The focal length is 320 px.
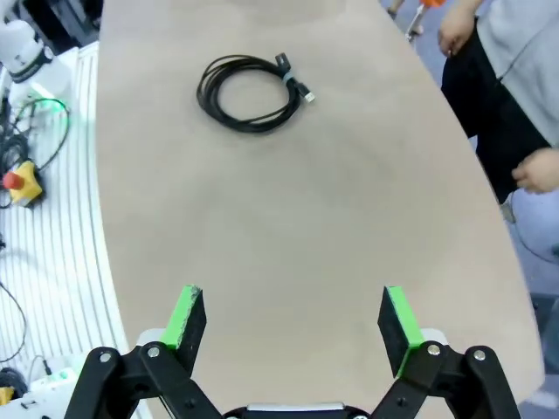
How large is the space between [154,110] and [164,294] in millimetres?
295

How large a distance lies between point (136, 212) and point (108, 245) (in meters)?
0.066

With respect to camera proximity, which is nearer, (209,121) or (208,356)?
(208,356)

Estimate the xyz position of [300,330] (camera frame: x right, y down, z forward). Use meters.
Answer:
(0.025, 0.145, 0.384)

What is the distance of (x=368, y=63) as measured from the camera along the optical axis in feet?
1.625

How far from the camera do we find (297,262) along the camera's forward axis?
40.8 centimetres

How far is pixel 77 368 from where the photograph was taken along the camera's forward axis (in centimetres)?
48.2

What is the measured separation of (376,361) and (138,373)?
14.12 inches

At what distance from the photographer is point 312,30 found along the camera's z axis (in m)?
0.518

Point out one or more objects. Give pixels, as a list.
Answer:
- cable (249, 91)

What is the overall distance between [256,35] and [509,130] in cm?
54.7

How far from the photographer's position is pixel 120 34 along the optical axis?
1.744 feet

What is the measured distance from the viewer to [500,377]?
0.073m

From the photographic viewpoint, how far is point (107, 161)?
453mm

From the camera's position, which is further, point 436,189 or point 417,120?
point 417,120

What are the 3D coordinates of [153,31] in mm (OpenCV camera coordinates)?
(-256, -372, 527)

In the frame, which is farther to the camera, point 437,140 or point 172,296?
point 437,140

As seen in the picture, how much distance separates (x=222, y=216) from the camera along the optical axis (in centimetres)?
42.5
